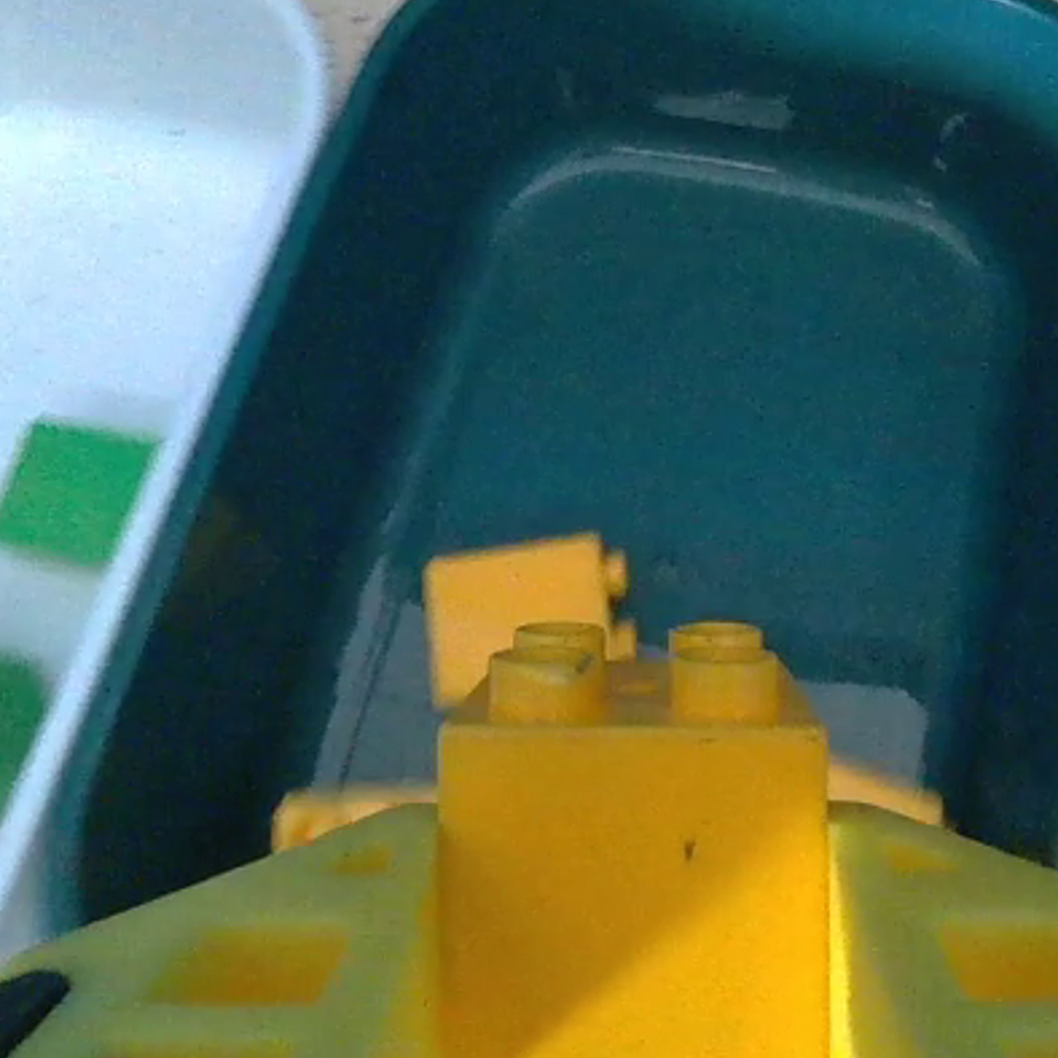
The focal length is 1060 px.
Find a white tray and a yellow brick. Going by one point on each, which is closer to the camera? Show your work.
White tray: at (38, 135), depth ≈ 29.0 cm
Yellow brick: at (635, 849), depth ≈ 8.0 cm
Comparison: 8.0 < 29.0
Closer to the camera: yellow brick
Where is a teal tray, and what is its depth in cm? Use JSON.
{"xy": [731, 256], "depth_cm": 26.5}
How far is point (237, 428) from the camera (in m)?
0.194
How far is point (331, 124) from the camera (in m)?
0.216
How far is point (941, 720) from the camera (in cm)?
22.4
